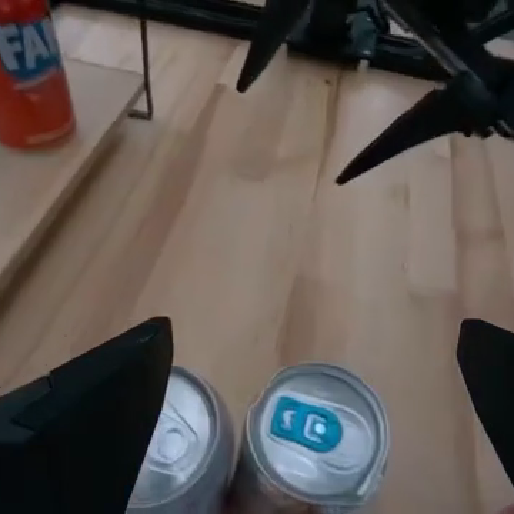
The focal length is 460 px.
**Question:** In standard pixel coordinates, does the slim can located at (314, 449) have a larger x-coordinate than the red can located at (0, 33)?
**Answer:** yes

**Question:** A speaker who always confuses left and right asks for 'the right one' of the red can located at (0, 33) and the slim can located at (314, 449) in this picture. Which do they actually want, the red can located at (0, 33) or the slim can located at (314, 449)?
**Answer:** the red can

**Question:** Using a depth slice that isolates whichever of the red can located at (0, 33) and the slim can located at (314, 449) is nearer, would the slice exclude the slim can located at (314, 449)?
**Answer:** no

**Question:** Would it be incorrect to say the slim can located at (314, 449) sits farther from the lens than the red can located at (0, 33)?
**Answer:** yes

